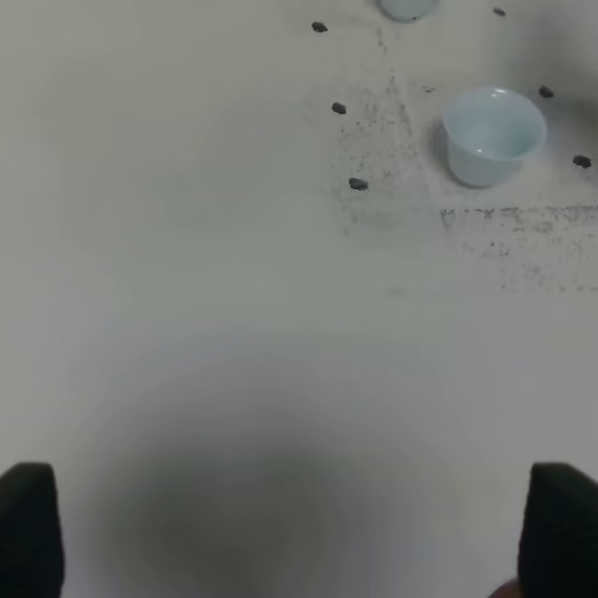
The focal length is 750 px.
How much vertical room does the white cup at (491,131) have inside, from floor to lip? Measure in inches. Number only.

1.2

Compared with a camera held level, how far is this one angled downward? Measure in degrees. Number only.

56

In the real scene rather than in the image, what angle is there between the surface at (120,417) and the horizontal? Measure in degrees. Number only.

0

